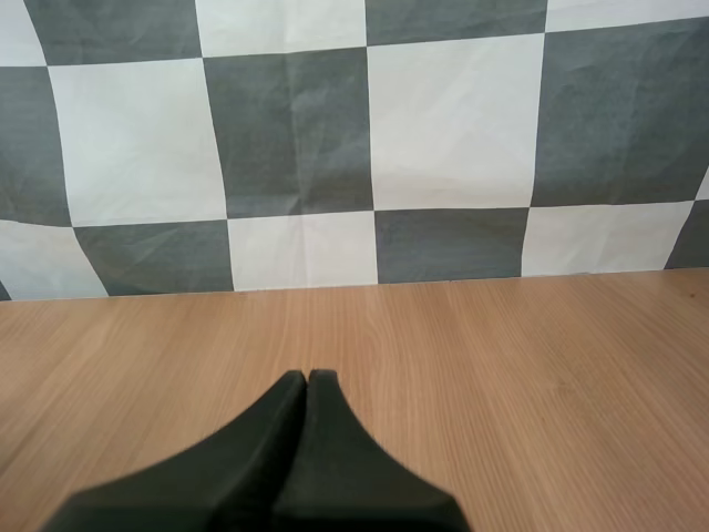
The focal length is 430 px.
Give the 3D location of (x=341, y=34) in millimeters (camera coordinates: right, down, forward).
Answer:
(-14, -212, 383)

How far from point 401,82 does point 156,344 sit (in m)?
0.326

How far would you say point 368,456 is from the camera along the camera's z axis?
2.84 inches

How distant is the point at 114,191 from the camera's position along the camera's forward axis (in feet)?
1.439

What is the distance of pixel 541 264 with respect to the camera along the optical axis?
0.458 m

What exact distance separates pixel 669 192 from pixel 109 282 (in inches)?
22.94

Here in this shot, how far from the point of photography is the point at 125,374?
35.0 centimetres

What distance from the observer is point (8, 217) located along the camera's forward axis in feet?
1.506

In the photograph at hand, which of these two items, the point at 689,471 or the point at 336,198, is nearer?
the point at 689,471

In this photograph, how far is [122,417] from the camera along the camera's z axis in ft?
1.012

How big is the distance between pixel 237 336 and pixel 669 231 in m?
0.439

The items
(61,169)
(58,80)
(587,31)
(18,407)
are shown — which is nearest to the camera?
(18,407)

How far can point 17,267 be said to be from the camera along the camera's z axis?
490 mm

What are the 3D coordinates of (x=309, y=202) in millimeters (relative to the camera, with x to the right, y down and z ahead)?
(-49, -70, 444)

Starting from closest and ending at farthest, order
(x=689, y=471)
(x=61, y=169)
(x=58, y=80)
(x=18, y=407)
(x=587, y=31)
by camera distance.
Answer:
(x=689, y=471)
(x=18, y=407)
(x=587, y=31)
(x=58, y=80)
(x=61, y=169)

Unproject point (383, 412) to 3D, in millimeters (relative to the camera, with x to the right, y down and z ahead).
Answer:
(19, 101, 304)

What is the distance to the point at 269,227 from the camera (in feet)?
1.483

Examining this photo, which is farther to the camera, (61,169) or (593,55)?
(61,169)

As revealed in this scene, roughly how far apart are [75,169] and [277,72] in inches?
9.03

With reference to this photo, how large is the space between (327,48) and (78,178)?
284 mm

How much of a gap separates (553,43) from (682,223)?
0.734 ft

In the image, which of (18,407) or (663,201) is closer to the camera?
(18,407)

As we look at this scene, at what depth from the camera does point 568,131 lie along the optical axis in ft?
1.292
